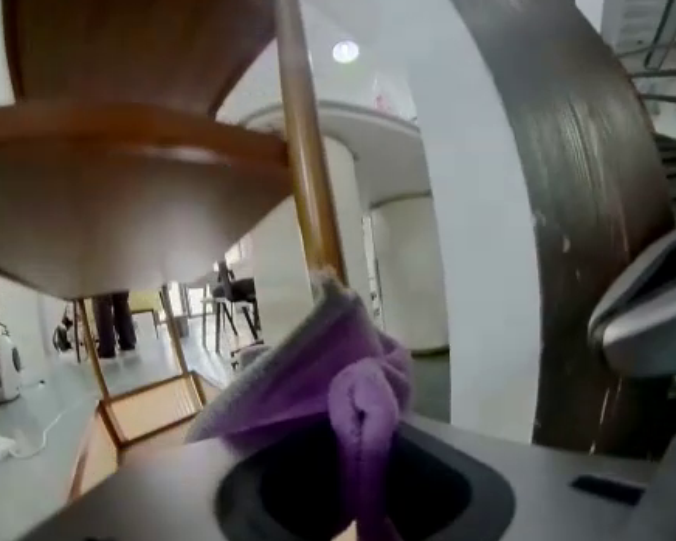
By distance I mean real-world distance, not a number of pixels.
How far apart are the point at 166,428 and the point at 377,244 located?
1.131 metres

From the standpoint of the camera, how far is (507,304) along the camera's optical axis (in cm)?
19.8

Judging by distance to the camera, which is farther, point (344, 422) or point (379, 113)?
point (379, 113)

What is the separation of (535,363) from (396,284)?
3.060 feet

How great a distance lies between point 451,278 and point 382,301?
973mm

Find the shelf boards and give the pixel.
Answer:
(92, 199)

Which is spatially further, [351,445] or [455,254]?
[455,254]

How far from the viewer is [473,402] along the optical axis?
0.223m

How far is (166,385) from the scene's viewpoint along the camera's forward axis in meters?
0.519

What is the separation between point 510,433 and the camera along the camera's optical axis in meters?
0.190

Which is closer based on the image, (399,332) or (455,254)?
(455,254)

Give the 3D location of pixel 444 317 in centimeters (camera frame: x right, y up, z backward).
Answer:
(49.8, -21.3, -101.1)

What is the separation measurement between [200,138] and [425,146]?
23.0cm

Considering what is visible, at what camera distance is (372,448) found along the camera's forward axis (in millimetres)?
66

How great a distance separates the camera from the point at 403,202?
1078 mm

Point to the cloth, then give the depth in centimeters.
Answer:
(357, 402), 7.2 centimeters

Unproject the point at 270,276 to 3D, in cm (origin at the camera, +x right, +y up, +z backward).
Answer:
(-13.6, -1.1, -46.6)

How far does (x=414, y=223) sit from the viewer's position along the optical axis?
106.0 cm

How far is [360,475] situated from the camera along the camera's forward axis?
6.5cm
